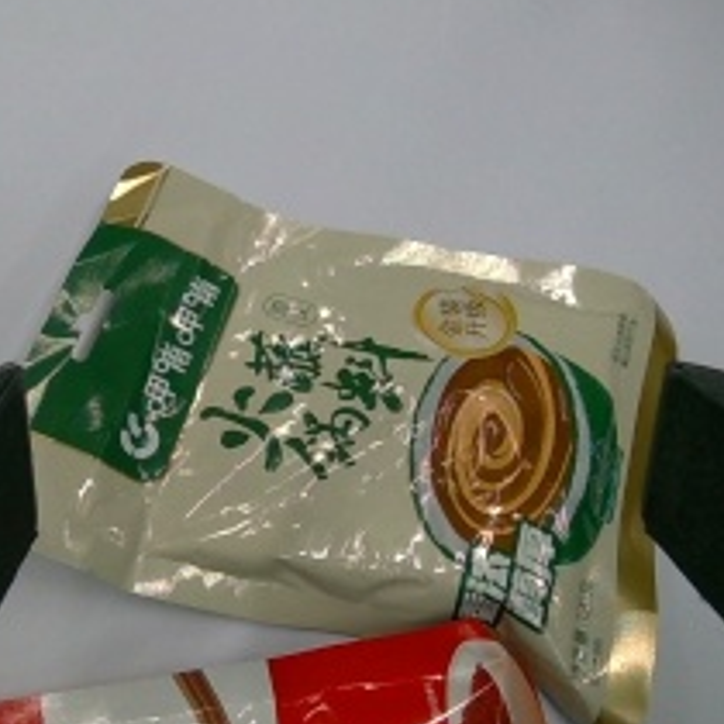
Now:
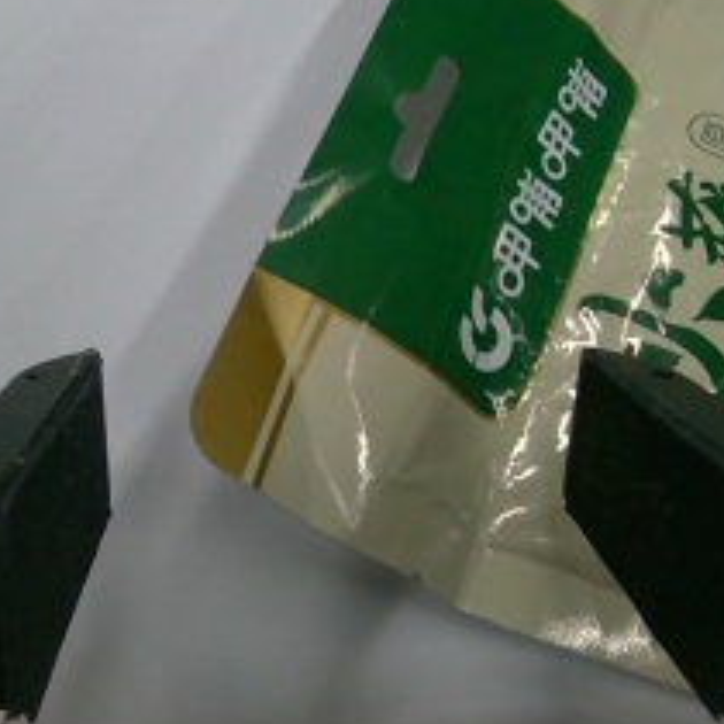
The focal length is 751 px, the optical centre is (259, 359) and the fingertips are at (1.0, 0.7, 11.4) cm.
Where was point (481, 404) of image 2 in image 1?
[136, 477]
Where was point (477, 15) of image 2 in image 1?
[125, 264]
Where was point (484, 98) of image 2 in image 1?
[132, 308]
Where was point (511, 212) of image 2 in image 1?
[155, 367]
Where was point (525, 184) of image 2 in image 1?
[165, 350]
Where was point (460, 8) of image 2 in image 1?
[115, 262]
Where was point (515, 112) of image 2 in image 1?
[153, 312]
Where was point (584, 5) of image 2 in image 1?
[198, 245]
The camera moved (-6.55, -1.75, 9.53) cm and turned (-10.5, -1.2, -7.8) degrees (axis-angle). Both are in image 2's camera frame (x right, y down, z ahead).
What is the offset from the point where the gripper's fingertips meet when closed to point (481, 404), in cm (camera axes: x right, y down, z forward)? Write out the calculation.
In image 1: (136, 477)
Lens distortion: small
Corrected for the turn = (136, 477) rotated by (10.5, 1.2, 7.8) degrees = (148, 322)
Parallax in x = 148 - 481 = -333 px
Pixels from centre = 148 - 259 = -111 px
Depth = (focal length * move right - pixels from centre * move ahead) / parallax = (751 * (-6.55) - (-111) * 9.53) / (-333) = (-4919.05 - (-1057.83)) / (-333) = -3861.22 / (-333) = 11.6 cm
Right of the camera = (x - centre x) * depth / focal length = (481 - 259) * 11.6 / 751 = 3.4 cm
Down from the camera = (y - centre y) * depth / focal length = (404 - 359) * 11.6 / 751 = 0.7 cm
Offset = (right, down, depth) - fingertips = (3.4, 0.7, 11.6) - (1.0, 0.7, 11.4) = (2.4, 0.0, 0.2) cm
Would the fingertips close on that exact spot? maybe
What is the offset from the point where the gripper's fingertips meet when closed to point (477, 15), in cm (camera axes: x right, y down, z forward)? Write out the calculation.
In image 1: (125, 264)
Lens distortion: small
Corrected for the turn = (125, 264) rotated by (10.5, 1.2, 7.8) degrees = (160, 103)
Parallax in x = 160 - 477 = -317 px
Pixels from centre = 160 - 259 = -99 px
Depth = (focal length * move right - pixels from centre * move ahead) / parallax = (751 * (-6.55) - (-99) * 9.53) / (-317) = (-4919.05 - (-943.47)) / (-317) = -3975.58 / (-317) = 12.5 cm
Right of the camera = (x - centre x) * depth / focal length = (477 - 259) * 12.5 / 751 = 3.6 cm
Down from the camera = (y - centre y) * depth / focal length = (15 - 359) * 12.5 / 751 = -5.7 cm
Offset = (right, down, depth) - fingertips = (3.6, -5.7, 12.5) - (1.0, 0.7, 11.4) = (2.6, -6.4, 1.1) cm
Would the fingertips close on that exact spot? no
